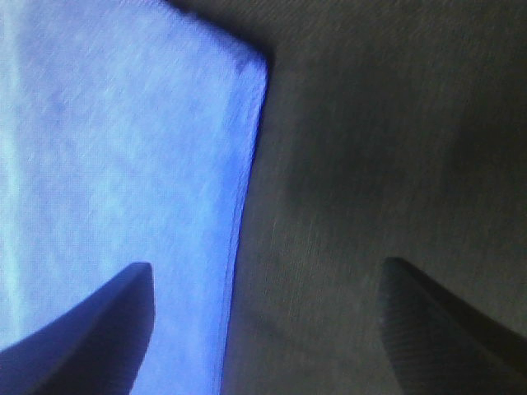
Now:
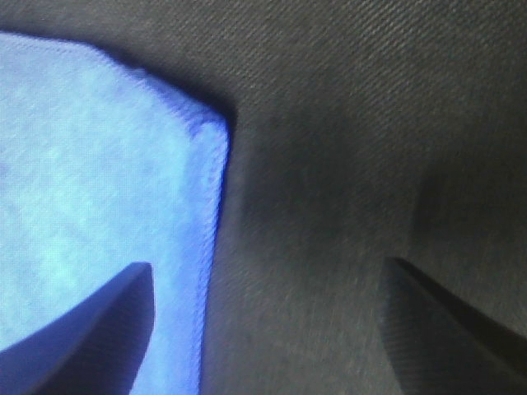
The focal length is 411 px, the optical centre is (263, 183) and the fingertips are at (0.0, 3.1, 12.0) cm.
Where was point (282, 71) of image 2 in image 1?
[317, 16]
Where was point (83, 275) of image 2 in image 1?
[131, 204]
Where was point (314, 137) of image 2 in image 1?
[342, 77]
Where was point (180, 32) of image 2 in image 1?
out of view
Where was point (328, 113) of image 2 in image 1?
[356, 55]
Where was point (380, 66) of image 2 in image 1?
[404, 11]
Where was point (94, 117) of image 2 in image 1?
[146, 59]
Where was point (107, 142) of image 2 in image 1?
[157, 83]
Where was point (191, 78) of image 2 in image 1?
[236, 23]
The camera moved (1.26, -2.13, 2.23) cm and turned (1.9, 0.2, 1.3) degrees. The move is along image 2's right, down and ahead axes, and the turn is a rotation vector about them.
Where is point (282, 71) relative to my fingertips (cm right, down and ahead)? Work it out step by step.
Match in image 1: (317, 16)
Lens distortion: small
With the camera's turn undone = (317, 16) rotated by (-1.9, -0.2, -1.3) degrees = (311, 31)
Parallax in y = 31 - 71 = -40 px
Pixels from centre = 31 - 183 = -152 px
Depth = (focal length * move down - pixels from centre * move ahead) / parallax = (411 * (-2.13) - (-152) * 2.23) / (-40) = (-875.43 - (-338.96)) / (-40) = -536.47 / (-40) = 13.4 cm
Right of the camera = (x - centre x) * depth / focal length = (282 - 263) * 13.4 / 411 = 0.6 cm
Down from the camera = (y - centre y) * depth / focal length = (71 - 183) * 13.4 / 411 = -3.7 cm
From the fingertips = (right, down, depth) - fingertips = (0.6, -3.7, 13.4) - (0.0, 3.1, 12.0) = (0.6, -6.8, 1.4) cm
Would closing now pinch that exact spot? no
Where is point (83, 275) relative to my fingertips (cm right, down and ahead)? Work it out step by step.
Match in image 1: (131, 204)
Lens distortion: small
With the camera's turn undone = (131, 204) rotated by (-1.9, -0.2, -1.3) degrees = (130, 221)
Parallax in y = 221 - 275 = -54 px
Pixels from centre = 221 - 183 = 38 px
Depth = (focal length * move down - pixels from centre * move ahead) / parallax = (411 * (-2.13) - 38 * 2.23) / (-54) = (-875.43 - 84.74) / (-54) = -960.17 / (-54) = 17.8 cm
Right of the camera = (x - centre x) * depth / focal length = (83 - 263) * 17.8 / 411 = -7.8 cm
Down from the camera = (y - centre y) * depth / focal length = (275 - 183) * 17.8 / 411 = 4.0 cm
From the fingertips = (right, down, depth) - fingertips = (-7.8, 4.0, 17.8) - (0.0, 3.1, 12.0) = (-7.8, 0.9, 5.8) cm
Would closing now pinch that exact spot? no
